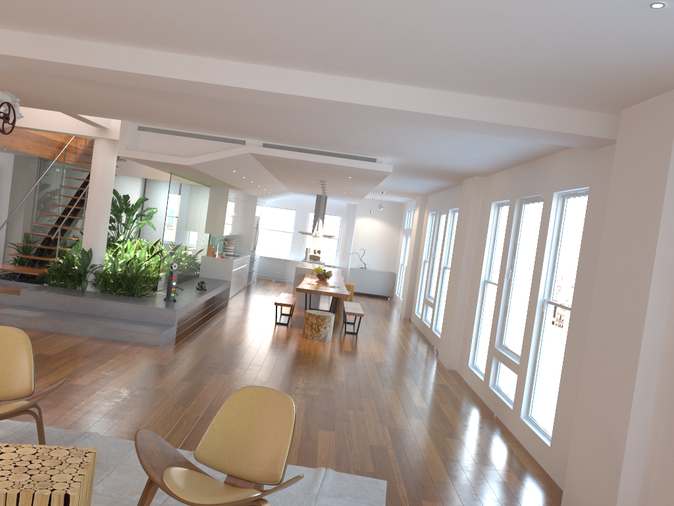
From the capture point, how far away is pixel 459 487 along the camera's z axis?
4218 mm

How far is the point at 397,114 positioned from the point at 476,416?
3385mm

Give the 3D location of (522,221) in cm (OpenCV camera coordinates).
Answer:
(204, -35, 640)

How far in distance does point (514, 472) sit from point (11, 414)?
3.65 metres

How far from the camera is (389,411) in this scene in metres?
5.82

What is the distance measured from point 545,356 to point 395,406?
1616 mm

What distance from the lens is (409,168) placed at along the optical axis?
26.7ft

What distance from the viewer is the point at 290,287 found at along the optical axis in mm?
15867

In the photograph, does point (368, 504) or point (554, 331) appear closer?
point (368, 504)

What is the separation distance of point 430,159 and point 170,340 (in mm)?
4045

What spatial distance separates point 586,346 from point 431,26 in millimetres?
2466

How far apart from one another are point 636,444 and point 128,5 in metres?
3.83

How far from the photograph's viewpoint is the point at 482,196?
7.97 metres

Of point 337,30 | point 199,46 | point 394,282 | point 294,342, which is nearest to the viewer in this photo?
point 337,30

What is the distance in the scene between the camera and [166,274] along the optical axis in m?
9.68

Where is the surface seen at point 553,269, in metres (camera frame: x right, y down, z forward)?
(2.01, 0.16, 5.42)

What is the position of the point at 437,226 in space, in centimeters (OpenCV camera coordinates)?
(193, -50, 1122)

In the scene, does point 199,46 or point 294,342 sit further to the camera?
point 294,342

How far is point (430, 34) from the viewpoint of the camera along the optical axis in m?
3.05

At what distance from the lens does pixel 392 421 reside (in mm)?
5521

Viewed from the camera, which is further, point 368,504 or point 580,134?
point 580,134

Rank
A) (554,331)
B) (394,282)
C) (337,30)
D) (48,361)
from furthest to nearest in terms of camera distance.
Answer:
1. (394,282)
2. (48,361)
3. (554,331)
4. (337,30)

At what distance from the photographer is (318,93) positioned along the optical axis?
13.6ft
